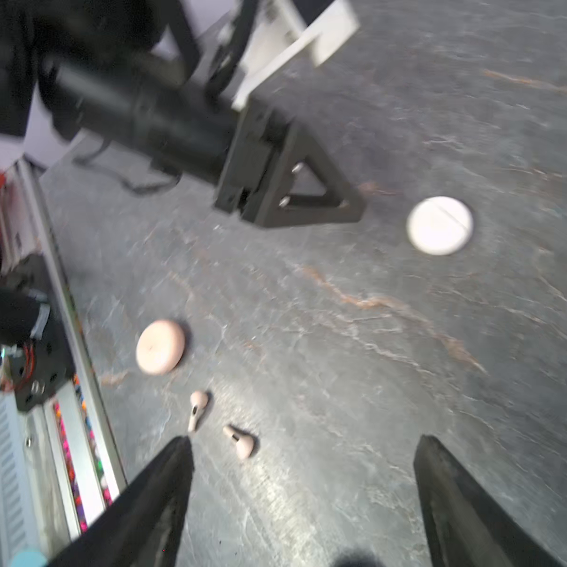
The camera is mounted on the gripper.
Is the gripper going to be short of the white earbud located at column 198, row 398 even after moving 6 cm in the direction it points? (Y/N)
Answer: Y
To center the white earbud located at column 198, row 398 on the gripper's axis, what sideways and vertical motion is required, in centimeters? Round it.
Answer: left 9 cm; down 13 cm
